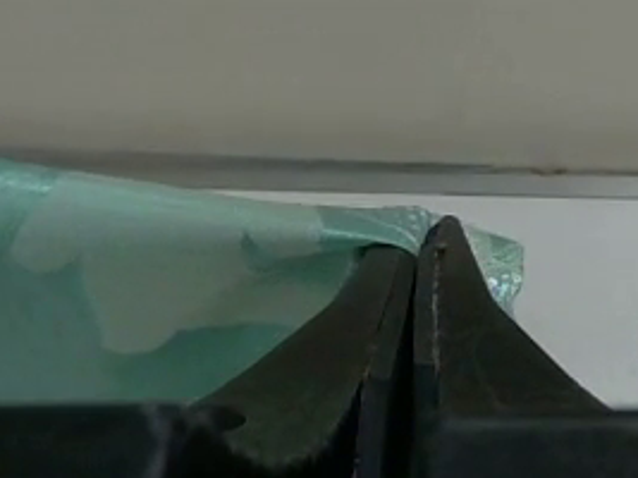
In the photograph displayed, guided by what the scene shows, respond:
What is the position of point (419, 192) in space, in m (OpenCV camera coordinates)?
(0.079, -0.037, 0.735)

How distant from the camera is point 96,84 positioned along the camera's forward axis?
77.2 cm

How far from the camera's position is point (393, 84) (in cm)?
70.5

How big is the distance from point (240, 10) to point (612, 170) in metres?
0.310

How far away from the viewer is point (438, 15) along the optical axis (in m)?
0.646

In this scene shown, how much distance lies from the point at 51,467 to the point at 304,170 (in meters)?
0.746

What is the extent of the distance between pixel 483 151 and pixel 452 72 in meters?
0.083

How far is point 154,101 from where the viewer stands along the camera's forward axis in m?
0.773

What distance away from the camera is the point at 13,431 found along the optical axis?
0.036m

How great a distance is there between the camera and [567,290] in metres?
0.639

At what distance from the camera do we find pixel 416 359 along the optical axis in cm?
9.3

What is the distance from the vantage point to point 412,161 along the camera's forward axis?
0.762 m

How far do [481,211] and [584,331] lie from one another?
129 millimetres

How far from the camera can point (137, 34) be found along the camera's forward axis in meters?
0.721

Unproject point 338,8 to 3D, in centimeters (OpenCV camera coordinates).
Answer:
(1.3, -16.3, 65.9)

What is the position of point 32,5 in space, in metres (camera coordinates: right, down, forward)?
(-0.211, -0.174, 0.720)
